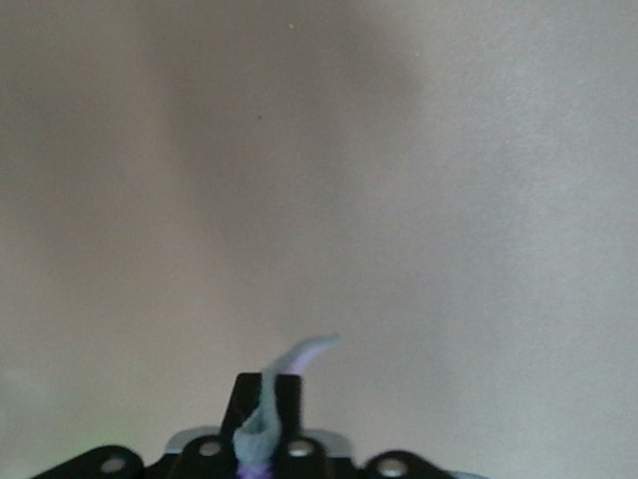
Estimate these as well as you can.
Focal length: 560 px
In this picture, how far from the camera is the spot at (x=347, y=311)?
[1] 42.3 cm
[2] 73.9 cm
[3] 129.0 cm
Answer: 1
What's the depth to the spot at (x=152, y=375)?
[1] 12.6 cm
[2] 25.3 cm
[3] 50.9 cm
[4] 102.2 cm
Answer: 3
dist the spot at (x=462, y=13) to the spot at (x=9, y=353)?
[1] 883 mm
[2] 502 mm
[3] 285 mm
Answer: 2
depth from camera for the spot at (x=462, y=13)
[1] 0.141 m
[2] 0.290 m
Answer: 2
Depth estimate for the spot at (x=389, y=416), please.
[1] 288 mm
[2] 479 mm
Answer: 2
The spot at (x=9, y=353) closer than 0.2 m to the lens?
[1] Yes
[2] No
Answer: 2
